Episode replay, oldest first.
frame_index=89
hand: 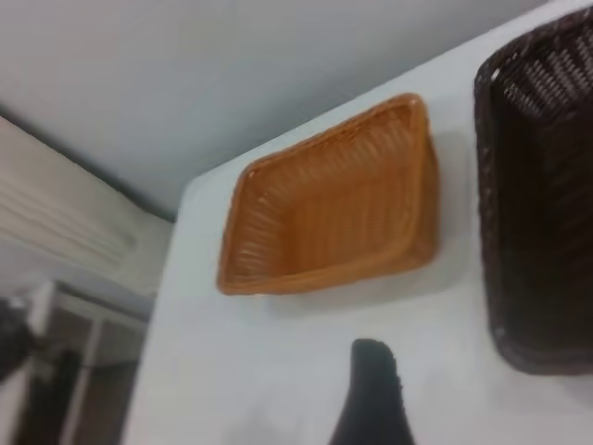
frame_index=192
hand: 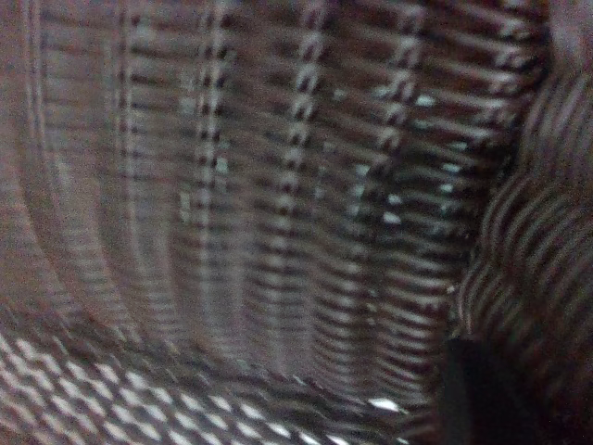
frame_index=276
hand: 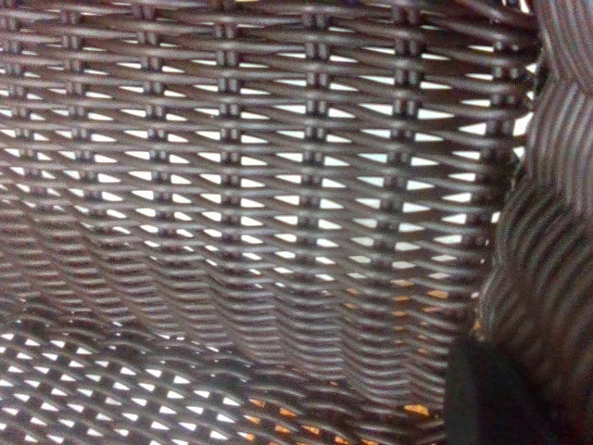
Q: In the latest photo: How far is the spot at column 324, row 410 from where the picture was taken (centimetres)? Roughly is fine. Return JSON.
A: {"value_cm": 20}
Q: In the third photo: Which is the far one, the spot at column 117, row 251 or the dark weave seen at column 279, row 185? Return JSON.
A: {"value": "spot at column 117, row 251"}
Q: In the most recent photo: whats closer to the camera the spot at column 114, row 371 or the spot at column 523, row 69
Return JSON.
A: {"value": "spot at column 523, row 69"}
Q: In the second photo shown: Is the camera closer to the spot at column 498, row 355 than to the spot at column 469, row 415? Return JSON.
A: {"value": false}
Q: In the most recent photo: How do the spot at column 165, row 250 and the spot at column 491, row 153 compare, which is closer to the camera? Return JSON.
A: {"value": "spot at column 491, row 153"}
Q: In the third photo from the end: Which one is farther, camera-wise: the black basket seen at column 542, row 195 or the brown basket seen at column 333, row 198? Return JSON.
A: {"value": "brown basket"}
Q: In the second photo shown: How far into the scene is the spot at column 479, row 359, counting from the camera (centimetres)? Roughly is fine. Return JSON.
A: {"value_cm": 11}
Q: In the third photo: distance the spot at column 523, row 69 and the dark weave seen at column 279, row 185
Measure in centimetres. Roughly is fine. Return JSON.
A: {"value_cm": 7}
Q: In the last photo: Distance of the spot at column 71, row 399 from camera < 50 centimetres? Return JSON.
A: {"value": true}
